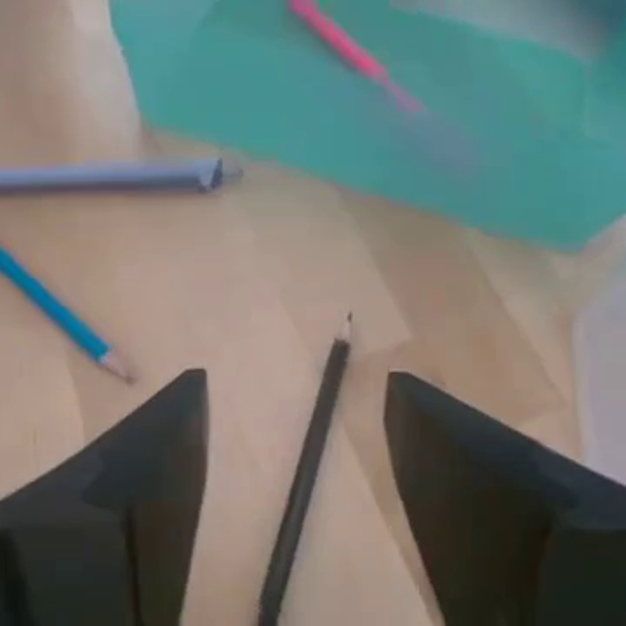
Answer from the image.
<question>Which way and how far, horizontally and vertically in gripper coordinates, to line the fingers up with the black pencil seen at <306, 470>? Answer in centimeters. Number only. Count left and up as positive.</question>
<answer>-1.0, -7.3</answer>
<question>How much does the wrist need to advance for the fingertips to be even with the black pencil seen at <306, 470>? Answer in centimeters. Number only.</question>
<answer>7.9</answer>
